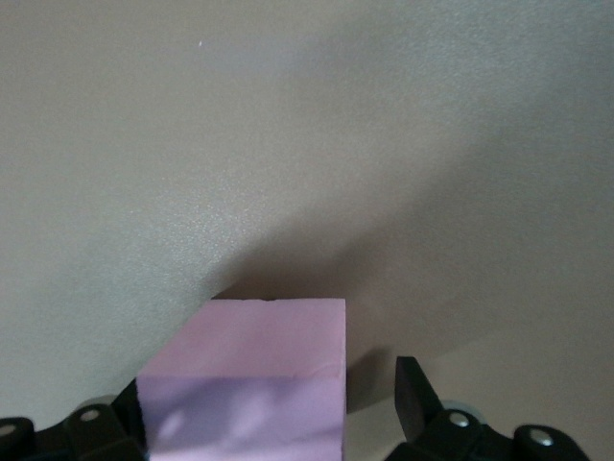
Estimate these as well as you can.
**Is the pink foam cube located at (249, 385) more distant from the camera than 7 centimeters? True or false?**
true

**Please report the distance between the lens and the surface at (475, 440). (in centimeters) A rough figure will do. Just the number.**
10

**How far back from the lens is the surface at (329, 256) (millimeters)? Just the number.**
158

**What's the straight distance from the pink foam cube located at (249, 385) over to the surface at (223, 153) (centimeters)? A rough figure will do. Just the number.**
9

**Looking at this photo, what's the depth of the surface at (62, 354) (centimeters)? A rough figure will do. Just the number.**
18

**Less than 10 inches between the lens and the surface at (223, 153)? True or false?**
true

